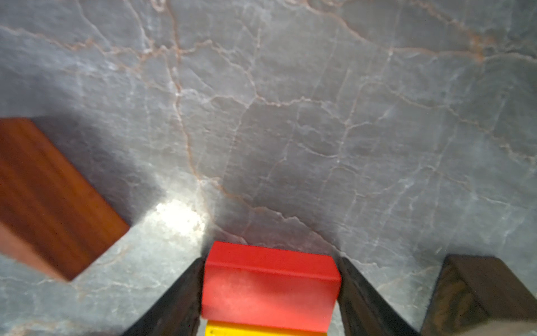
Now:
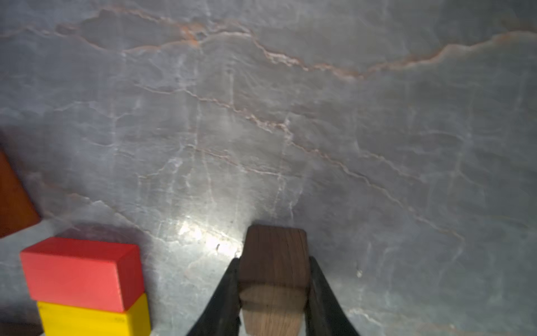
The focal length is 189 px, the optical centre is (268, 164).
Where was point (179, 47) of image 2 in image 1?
[460, 59]
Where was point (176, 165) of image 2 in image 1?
[405, 186]
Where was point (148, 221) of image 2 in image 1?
[350, 241]
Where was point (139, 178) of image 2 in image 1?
[356, 196]
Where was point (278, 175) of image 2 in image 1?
[508, 204]
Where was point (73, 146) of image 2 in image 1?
[281, 151]
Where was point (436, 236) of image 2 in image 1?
out of view
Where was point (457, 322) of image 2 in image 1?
out of view
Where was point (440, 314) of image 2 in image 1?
out of view
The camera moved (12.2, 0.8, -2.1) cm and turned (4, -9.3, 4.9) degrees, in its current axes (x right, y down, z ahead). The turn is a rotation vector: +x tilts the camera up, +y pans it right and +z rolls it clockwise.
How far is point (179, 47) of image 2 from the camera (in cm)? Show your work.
Same point in image 1: (460, 59)
Lens distortion: small, but non-square pixels can throw off triangulation
Depth by eye ≈ 8.4 cm
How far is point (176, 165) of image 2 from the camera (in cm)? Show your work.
Same point in image 1: (405, 186)
Lens distortion: small
Without the rotation = (405, 186) rotated by (-4, 9.3, -4.9) degrees = (463, 189)
Parallax in x = 463 − 176 = 287 px
Pixels from centre = 463 − 268 = 195 px
Depth = (focal length × move right − pixels from centre × move ahead) / parallax = (189 × 12.2 − 195 × (-2.1)) / 287 = (2305.8 − (-409.5)) / 287 = 2715.3 / 287 = 9.5 cm
